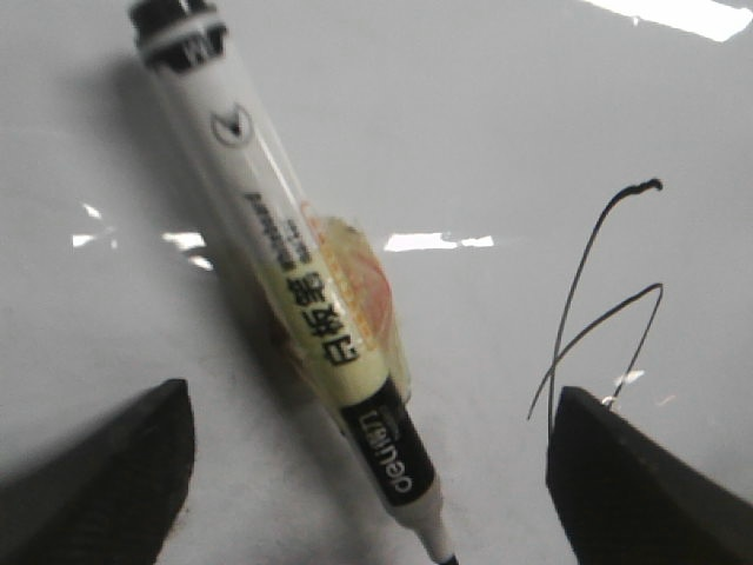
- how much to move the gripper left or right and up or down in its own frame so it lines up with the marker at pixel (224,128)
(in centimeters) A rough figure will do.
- To center the marker at pixel (224,128) on the tool axis, the gripper moves 3 cm left and 6 cm up.
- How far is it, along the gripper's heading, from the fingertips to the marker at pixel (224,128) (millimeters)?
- That'd be 7 mm.
